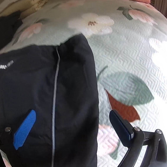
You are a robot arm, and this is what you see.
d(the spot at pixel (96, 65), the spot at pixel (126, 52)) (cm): 11.1
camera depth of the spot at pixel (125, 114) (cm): 19.1
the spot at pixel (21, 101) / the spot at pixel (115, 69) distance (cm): 23.7
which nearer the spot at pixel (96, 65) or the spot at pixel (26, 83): spot at pixel (26, 83)
